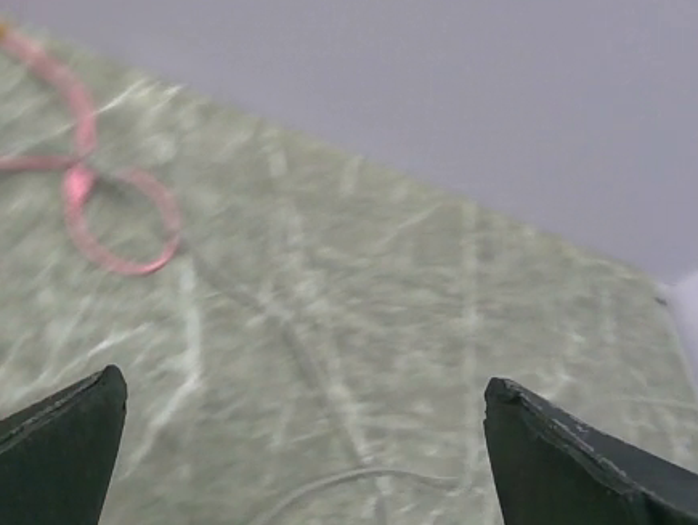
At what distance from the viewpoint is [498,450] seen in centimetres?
13.6

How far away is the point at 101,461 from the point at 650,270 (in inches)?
33.86

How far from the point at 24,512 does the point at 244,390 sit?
0.312 m

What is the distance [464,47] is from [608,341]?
0.370 m

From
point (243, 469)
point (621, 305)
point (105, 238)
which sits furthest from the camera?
point (621, 305)

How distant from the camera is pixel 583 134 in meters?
0.633

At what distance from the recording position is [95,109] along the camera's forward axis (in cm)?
46.4

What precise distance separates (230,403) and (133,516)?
93 mm

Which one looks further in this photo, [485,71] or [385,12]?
[485,71]

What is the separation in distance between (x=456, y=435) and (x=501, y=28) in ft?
1.080

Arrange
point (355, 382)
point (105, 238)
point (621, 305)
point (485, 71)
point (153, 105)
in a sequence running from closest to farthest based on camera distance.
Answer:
point (105, 238) < point (355, 382) < point (153, 105) < point (485, 71) < point (621, 305)

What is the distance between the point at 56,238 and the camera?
38.8cm

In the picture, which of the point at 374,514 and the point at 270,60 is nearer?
the point at 374,514

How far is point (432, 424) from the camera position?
48.4 centimetres

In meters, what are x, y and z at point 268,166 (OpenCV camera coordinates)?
(-0.068, -0.080, 0.537)

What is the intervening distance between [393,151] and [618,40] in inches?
8.38

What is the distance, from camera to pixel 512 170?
2.189ft

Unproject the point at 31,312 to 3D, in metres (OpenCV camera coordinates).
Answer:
(-0.183, 0.029, 0.353)

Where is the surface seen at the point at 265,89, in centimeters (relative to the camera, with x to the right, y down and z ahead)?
(-7.1, -14.7, 54.7)

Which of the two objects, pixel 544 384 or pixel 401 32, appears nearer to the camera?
pixel 401 32

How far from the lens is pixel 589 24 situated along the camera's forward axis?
0.532 meters

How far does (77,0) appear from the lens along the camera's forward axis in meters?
0.463

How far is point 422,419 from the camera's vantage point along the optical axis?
481 millimetres
